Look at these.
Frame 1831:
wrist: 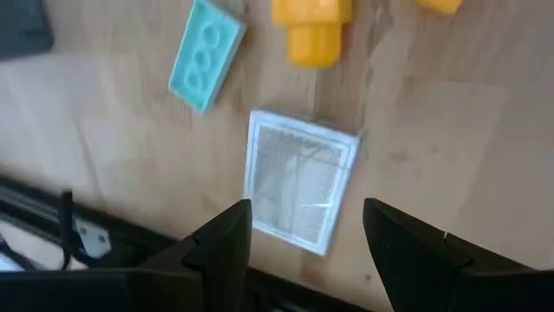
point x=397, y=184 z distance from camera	19.2 cm
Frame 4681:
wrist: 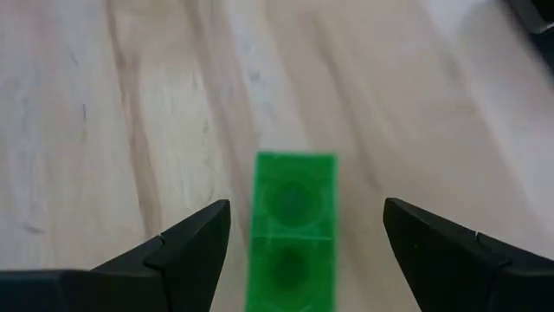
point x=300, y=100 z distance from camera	16.2 cm
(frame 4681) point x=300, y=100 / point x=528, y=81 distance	13.4 cm
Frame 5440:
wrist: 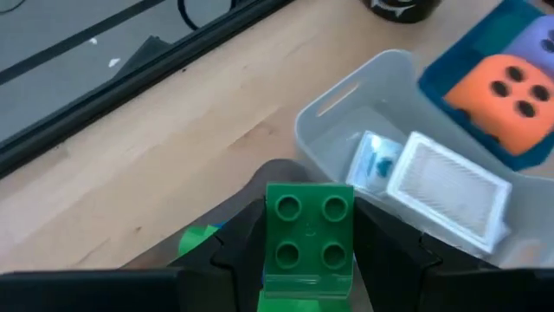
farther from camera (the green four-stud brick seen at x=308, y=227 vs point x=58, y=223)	Point x=58, y=223
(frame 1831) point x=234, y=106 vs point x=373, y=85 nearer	Point x=373, y=85
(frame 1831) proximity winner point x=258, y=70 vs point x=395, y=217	Point x=395, y=217
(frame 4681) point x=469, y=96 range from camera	16.1 cm
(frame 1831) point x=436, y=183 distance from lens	18.0 cm
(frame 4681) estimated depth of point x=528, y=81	16.2 cm
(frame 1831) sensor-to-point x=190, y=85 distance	20.6 cm
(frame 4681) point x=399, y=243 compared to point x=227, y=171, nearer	Point x=399, y=243
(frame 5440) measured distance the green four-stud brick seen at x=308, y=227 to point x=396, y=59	21.1 cm
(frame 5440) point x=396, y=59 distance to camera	25.0 cm
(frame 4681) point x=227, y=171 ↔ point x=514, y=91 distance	17.1 cm
